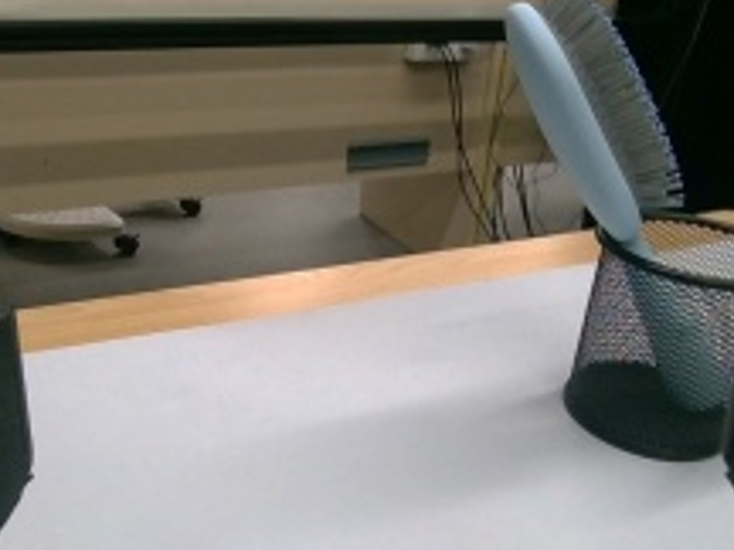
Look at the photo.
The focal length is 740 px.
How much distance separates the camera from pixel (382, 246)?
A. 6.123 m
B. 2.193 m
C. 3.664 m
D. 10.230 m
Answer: B
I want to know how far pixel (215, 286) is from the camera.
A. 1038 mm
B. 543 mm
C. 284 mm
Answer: B
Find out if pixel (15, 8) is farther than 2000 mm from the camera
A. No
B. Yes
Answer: A
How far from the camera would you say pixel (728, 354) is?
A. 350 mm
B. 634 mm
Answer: A
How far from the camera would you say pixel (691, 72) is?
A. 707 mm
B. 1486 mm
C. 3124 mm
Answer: B
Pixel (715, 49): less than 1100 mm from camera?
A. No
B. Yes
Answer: A
